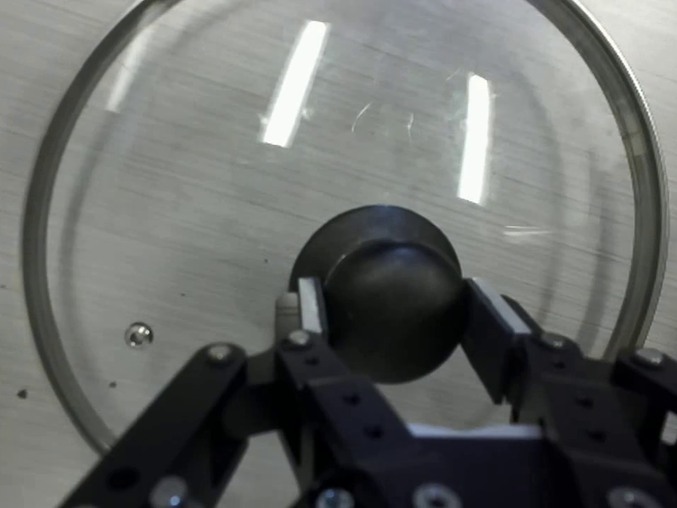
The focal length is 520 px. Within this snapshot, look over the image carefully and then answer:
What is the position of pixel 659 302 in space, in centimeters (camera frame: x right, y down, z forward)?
(15.6, 2.4, 26.7)

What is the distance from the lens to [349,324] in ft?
0.519

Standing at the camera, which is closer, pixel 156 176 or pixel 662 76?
pixel 156 176

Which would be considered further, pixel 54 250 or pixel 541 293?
pixel 541 293

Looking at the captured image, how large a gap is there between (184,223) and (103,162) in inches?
1.67

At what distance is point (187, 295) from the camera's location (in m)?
0.232

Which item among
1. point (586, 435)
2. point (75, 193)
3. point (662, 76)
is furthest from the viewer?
point (662, 76)

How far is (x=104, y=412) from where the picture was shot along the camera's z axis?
240 millimetres

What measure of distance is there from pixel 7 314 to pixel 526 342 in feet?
0.712

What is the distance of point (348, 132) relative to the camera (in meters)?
0.224

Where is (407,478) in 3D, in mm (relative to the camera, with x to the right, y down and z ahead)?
(10, 33, 76)

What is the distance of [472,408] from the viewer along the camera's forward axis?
26.4 cm

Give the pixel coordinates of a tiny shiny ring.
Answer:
(137,334)

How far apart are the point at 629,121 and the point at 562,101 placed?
0.091ft

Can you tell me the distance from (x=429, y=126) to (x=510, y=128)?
36 millimetres

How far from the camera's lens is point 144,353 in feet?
0.778

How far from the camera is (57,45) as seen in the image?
20.2 centimetres

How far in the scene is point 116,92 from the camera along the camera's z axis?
208 mm
